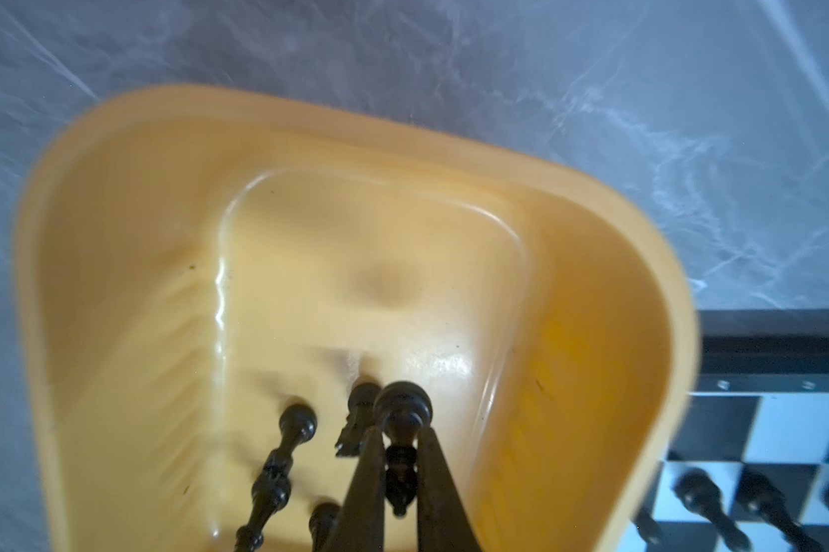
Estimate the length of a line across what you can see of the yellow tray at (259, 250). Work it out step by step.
True size: about 16.0 cm
Opposite edges: (21, 323), (696, 323)
Size in pixels = 696 - 21 = 675 px
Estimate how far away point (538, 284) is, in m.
0.136
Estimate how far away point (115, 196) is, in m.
0.089
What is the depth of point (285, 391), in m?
0.159
